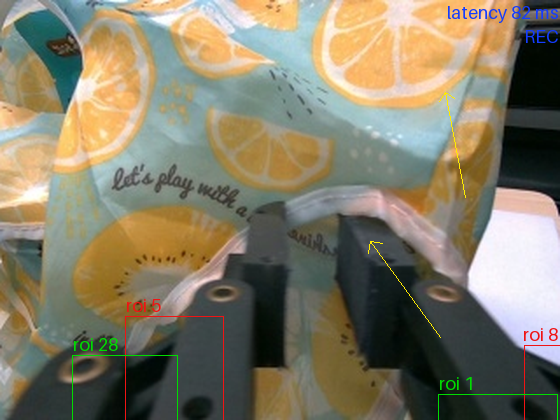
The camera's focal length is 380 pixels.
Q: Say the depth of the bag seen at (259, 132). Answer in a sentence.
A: The depth is 10.6 centimetres.
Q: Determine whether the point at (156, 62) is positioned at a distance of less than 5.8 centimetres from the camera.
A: No
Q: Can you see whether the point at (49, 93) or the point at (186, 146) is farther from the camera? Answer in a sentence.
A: The point at (49, 93) is further.
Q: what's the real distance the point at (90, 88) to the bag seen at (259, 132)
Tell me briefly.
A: ~5.6 centimetres
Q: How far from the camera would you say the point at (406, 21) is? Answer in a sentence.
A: I'd estimate 11.1 centimetres.
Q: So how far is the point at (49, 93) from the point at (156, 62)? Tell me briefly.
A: Straight line: 17.1 centimetres.
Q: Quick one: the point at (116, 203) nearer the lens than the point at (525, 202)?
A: Yes
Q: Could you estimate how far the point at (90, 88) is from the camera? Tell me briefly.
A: Roughly 11.6 centimetres from the viewpoint.
